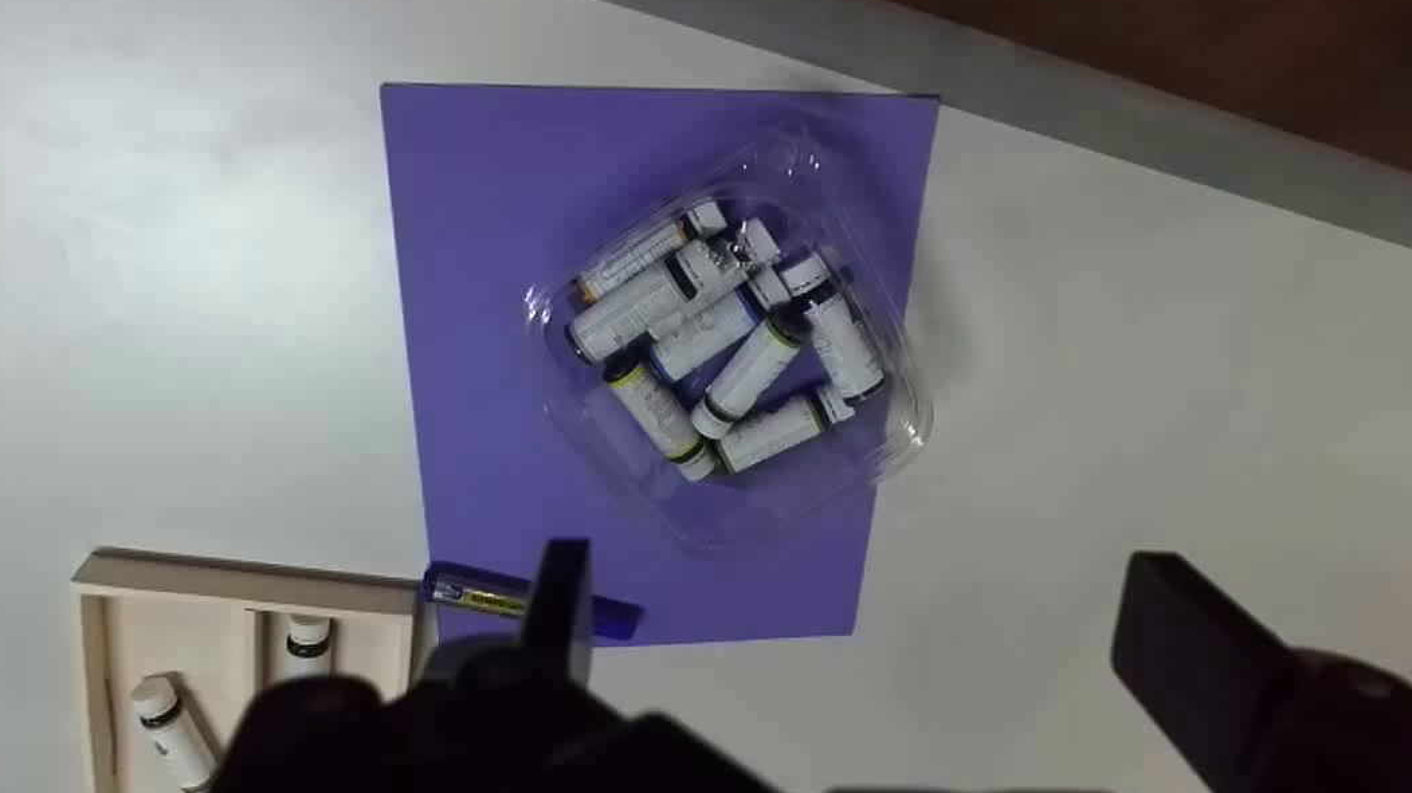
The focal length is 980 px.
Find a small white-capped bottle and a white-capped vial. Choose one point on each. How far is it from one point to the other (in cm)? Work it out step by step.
Small white-capped bottle: pixel (769, 348), depth ≈ 48.2 cm
White-capped vial: pixel (775, 428), depth ≈ 52.3 cm
Gap across the image ≈ 3.8 cm
Depth gap = 52.3 − 48.2 = 4.1 cm
Straight-line distance = √(gap across the image² + depth gap²) = √(3.8² + 4.1²) = 5.6 cm
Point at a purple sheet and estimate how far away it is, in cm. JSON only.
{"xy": [518, 184], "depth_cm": 46.9}
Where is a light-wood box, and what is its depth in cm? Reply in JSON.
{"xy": [184, 616], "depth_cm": 57.0}
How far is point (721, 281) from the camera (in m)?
0.472
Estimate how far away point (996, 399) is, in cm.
56.1
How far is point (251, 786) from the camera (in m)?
0.094
